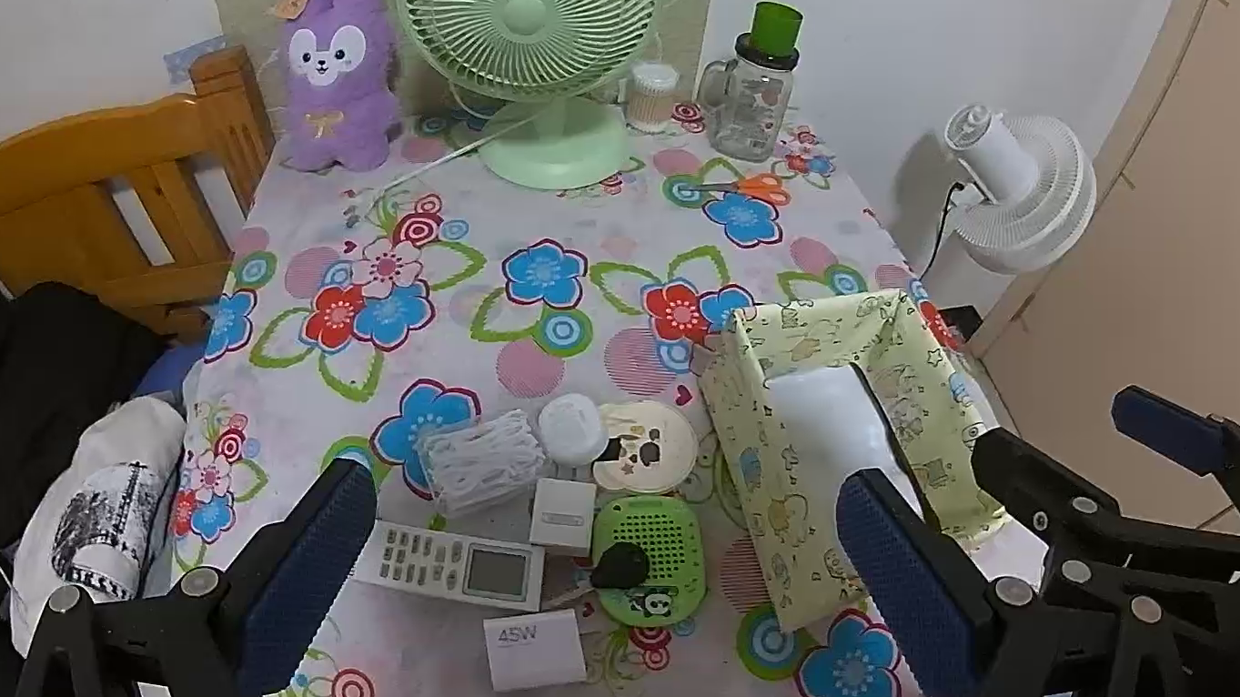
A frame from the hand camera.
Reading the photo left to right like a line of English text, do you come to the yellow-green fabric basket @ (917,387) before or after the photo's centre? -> after
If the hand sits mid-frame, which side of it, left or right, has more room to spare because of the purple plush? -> right
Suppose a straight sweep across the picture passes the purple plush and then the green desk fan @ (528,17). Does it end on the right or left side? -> right
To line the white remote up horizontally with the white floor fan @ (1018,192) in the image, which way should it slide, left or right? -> right
